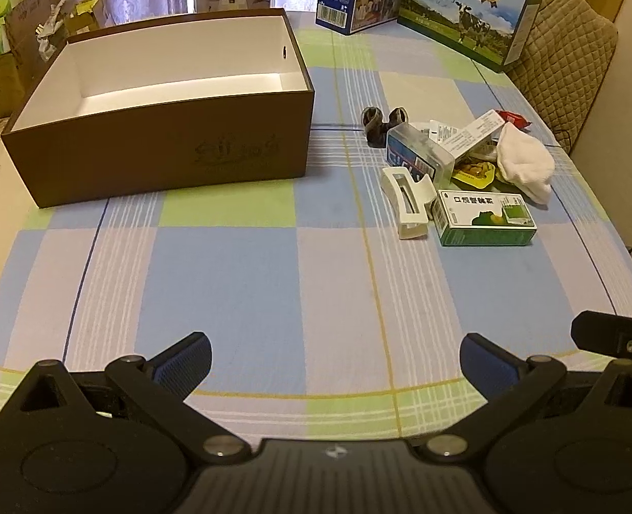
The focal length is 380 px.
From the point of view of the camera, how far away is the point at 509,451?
54mm

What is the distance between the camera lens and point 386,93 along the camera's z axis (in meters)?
0.537

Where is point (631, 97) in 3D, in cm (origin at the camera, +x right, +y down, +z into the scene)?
(83.1, -41.9, 68.7)

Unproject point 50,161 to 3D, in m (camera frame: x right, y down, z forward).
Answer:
(-0.271, -0.093, 0.310)

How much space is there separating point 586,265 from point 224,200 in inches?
16.78

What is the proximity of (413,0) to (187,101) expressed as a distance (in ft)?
2.017

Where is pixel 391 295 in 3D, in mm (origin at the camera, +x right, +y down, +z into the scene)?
(67, 35, 338)

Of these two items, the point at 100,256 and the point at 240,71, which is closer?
the point at 100,256

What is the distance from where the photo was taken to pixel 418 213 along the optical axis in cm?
36.7

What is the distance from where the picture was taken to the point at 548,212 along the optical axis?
0.422m

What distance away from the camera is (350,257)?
0.360 m

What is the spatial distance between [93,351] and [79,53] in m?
0.417

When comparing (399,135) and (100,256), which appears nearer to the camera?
(100,256)

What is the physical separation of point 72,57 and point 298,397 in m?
0.531

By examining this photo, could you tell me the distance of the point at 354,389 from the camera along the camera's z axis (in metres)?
0.285

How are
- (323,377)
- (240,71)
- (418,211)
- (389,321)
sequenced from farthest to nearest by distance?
(240,71) → (418,211) → (389,321) → (323,377)

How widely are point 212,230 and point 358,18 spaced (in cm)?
53.8

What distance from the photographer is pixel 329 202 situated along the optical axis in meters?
0.400

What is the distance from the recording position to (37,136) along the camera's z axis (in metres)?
0.282

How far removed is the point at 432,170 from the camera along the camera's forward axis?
381 mm

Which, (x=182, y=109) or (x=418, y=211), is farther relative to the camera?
(x=418, y=211)

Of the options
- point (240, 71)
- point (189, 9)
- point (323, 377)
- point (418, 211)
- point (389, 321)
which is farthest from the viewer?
point (189, 9)

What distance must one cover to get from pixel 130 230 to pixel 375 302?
251 millimetres
